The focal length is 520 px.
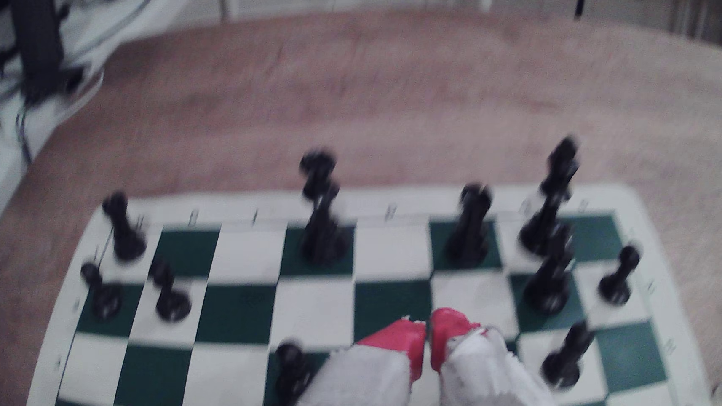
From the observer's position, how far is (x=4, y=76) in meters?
0.510

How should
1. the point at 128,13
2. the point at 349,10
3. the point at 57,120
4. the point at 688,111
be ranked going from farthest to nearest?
1. the point at 128,13
2. the point at 349,10
3. the point at 57,120
4. the point at 688,111

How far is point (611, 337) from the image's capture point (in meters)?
0.214

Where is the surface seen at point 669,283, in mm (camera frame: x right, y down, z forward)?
(165, 42, 232)

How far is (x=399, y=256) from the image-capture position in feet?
0.854

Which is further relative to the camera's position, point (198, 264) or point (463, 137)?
point (463, 137)

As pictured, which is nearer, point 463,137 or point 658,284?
point 658,284

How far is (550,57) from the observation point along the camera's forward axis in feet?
1.393

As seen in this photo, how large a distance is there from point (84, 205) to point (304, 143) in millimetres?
159

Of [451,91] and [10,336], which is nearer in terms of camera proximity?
[10,336]

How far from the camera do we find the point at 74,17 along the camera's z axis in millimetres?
620

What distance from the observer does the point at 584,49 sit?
1.441ft

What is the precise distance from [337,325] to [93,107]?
32.1cm

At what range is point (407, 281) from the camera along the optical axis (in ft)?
0.817

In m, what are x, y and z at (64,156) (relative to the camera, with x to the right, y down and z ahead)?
(-0.241, -0.041, 0.350)

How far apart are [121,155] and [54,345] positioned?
16.4 cm

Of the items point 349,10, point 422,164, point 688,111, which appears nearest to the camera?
point 422,164

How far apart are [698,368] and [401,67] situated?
0.315 metres

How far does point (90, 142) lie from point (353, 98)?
21.4 cm

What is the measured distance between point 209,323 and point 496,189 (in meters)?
0.175

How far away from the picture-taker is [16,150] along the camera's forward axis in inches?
15.12

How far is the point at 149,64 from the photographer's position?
44.9 cm

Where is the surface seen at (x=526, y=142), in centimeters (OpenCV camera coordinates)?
(10.8, -4.0, 32.7)
